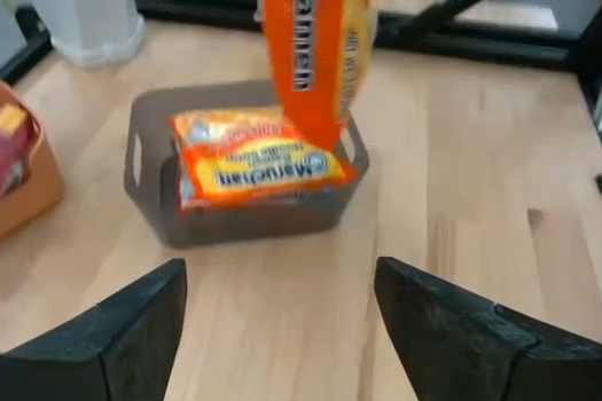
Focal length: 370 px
Approach-axis distance from fingertips to the grey tray near (150, 189), please. Answer in inches. Just the number.
Answer: 8.8
How far ahead along the tool axis is the orange packet near (265, 171) from the TCP (inches)? Just the number.
Answer: 7.6
From the jaws, how far left or right is the grey tray near (150, 189) (inches)?
Answer: 4.0 left
